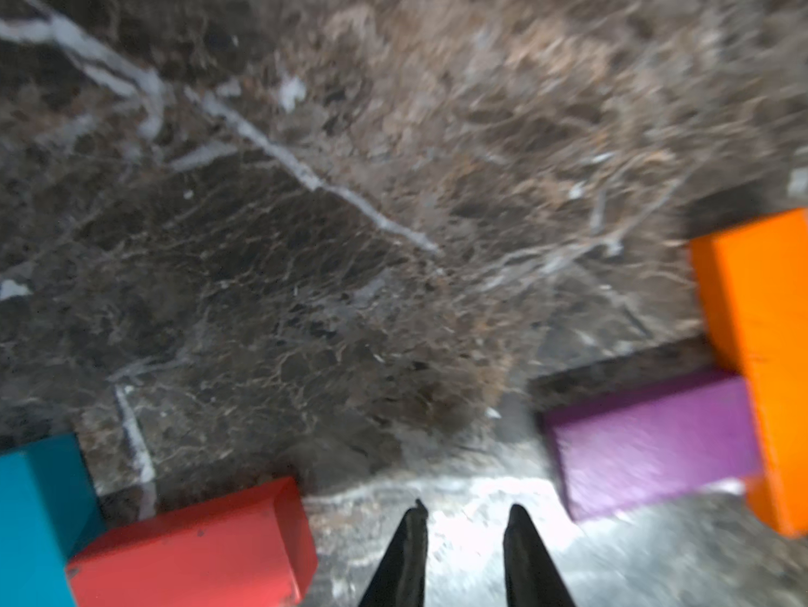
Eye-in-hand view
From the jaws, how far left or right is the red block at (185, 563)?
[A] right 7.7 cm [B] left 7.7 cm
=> [B] left 7.7 cm
